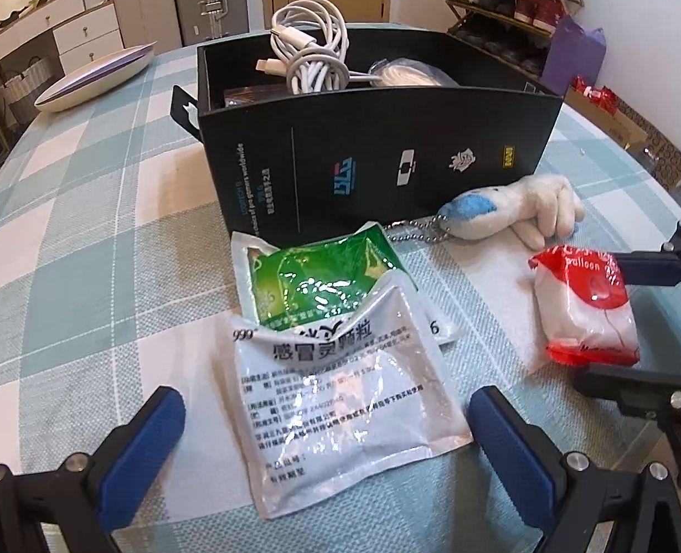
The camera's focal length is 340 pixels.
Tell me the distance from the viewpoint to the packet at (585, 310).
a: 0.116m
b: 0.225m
a
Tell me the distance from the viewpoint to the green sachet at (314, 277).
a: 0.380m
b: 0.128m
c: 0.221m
b
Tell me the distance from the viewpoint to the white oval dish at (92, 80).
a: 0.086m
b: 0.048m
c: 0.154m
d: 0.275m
d
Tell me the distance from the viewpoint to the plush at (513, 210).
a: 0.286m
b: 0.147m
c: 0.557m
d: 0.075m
b
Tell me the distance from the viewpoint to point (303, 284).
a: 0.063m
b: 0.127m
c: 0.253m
b
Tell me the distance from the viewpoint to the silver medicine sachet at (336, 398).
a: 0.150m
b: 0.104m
b
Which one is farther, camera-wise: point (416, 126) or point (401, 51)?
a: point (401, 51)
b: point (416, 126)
a
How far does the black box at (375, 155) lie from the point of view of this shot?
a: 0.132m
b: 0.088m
a
